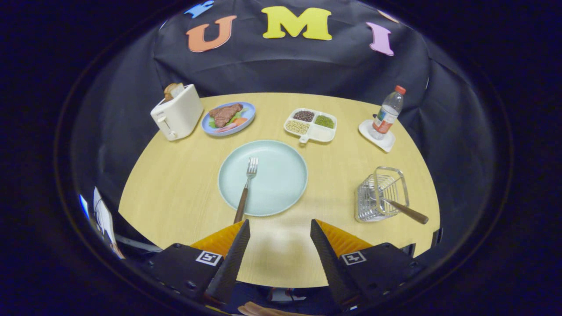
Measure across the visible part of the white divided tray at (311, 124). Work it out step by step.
True size ~ 16.8 cm
Edges: (285, 120), (335, 133)
Size in the image = sqrt((335 - 285)**2 + (133 - 120)**2) = 52 px
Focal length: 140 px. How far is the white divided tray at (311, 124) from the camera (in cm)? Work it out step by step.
Depth = focal length * true size / size in the image = 140 * 16.8 / 52 = 45.2 cm
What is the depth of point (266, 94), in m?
0.65
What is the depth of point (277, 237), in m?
0.24
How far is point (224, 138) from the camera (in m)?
0.43
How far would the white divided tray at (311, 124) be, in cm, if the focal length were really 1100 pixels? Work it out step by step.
Depth = focal length * true size / size in the image = 1100 * 16.8 / 52 = 355.4 cm
